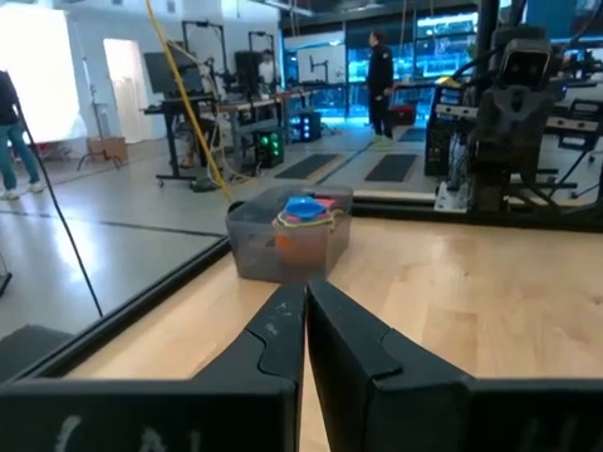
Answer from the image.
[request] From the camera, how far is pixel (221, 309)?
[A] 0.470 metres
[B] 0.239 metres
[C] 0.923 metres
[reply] [A]
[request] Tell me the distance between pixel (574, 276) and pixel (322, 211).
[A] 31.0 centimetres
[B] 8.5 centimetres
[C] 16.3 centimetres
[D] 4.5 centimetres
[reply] [A]
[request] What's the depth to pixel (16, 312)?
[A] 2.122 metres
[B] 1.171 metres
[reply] [A]
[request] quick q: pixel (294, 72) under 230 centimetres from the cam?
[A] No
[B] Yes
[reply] [A]
